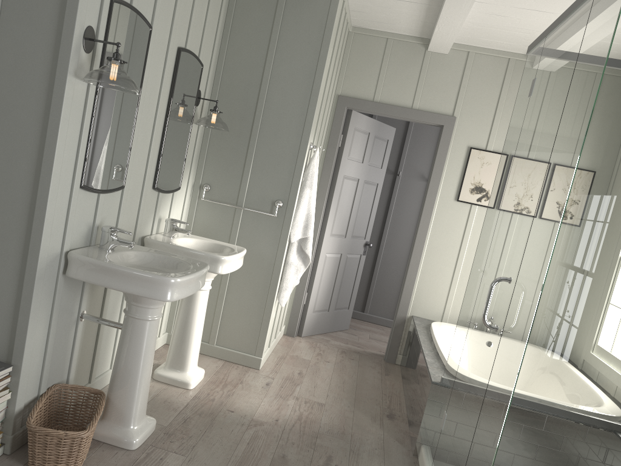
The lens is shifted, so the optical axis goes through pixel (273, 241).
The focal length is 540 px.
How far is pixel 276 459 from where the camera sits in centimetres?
276

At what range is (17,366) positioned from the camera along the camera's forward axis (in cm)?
228

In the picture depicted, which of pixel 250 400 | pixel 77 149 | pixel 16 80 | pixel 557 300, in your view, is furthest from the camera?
pixel 250 400

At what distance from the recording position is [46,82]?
215 cm

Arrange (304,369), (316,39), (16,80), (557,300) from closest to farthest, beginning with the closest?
(557,300) → (16,80) → (316,39) → (304,369)

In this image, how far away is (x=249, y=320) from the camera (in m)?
3.93

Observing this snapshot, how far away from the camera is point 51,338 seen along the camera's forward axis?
2455mm

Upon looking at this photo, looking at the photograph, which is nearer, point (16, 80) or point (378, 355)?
point (16, 80)

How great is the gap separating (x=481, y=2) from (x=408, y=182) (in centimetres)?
256

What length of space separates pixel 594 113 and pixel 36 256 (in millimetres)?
2125

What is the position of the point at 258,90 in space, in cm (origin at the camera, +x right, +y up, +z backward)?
(-10, 106, -377)

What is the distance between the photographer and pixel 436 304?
4.66 m

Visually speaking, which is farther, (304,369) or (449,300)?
(449,300)

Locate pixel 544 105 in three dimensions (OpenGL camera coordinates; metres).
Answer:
(1.15, 0.58, -2.28)

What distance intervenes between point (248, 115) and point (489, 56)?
7.02 feet

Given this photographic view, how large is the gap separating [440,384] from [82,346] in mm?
1983

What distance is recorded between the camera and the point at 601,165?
1.72 m

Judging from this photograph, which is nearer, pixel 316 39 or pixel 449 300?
pixel 316 39

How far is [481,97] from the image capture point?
4.45 m

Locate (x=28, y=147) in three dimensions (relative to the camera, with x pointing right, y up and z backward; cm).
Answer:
(-100, 39, -220)

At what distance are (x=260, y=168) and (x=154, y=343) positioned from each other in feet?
5.37

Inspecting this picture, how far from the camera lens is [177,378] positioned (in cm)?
336

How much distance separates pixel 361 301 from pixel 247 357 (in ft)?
8.10
